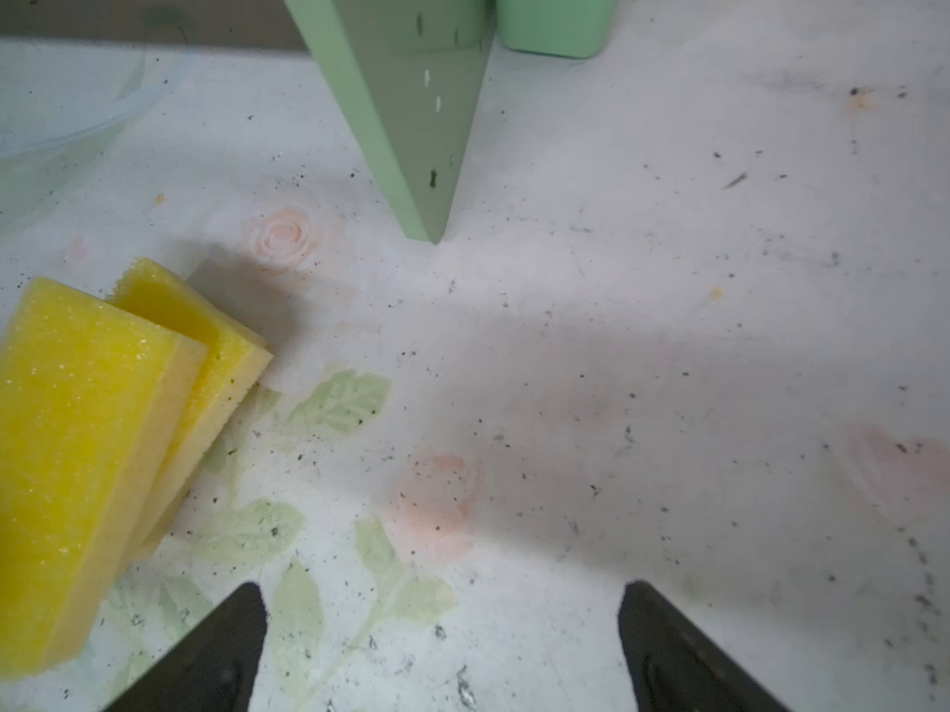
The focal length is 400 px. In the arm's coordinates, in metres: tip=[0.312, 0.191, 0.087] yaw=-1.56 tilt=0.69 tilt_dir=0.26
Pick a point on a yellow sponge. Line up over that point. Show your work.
Yellow sponge: pixel (8, 565)
Going straight down, the gripper lands at: (477, 540)
Error right in the image ~ -0.152 m
Error up in the image ~ 0.001 m
Image right, in the arm's axes = (cos(yaw), sin(yaw)) = (cos(-1.56), sin(-1.56)) = (0.011, -1.000)
Image up, in the arm's axes = (-sin(yaw), cos(yaw)) = (1.000, 0.011)
Move = error right * image right + error up * image up = -0.152 * (0.011, -1.000) + 0.001 * (1.000, 0.011) = (-0.001, 0.152) m
New position = tip + move = (0.312, 0.191) + (-0.001, 0.152) = (0.311, 0.343) m
Length of the move = sqrt((-0.001)**2 + 0.152**2) = 0.152 m
Lined up to begin with (within 0.02 m)? 0.152 >= 0.02, so no
